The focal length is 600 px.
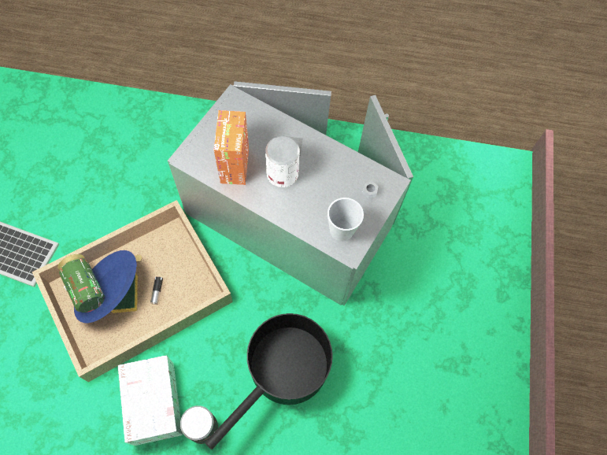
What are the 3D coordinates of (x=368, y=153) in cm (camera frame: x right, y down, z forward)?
(18.0, -20.3, 164.2)

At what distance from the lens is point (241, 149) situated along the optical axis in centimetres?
124.5

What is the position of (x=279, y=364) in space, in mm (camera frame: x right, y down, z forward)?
(-59, 340, 1487)

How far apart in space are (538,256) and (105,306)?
1115 millimetres

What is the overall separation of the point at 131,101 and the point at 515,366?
4.305 ft

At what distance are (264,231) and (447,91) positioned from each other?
5.765ft

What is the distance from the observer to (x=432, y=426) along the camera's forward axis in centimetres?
144.3

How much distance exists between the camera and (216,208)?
4.822 feet

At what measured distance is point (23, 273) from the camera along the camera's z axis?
154.7 centimetres

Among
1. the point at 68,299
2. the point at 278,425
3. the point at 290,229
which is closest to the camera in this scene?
the point at 290,229

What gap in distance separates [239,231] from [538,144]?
90.1cm

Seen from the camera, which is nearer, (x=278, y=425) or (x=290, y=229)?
(x=290, y=229)

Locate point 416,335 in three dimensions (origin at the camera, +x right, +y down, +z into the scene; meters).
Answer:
(0.289, 0.278, 1.532)

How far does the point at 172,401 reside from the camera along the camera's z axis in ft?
4.441

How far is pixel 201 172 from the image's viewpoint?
1.389 meters

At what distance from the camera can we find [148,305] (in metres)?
1.538

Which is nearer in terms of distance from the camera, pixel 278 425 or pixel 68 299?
pixel 278 425

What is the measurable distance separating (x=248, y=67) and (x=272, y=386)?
6.003 ft

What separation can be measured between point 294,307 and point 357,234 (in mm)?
323

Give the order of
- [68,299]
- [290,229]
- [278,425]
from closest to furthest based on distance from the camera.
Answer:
[290,229] → [278,425] → [68,299]

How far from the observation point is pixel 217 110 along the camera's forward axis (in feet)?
4.794

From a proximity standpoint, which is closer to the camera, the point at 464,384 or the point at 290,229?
the point at 290,229

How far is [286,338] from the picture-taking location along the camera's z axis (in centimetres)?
151.4
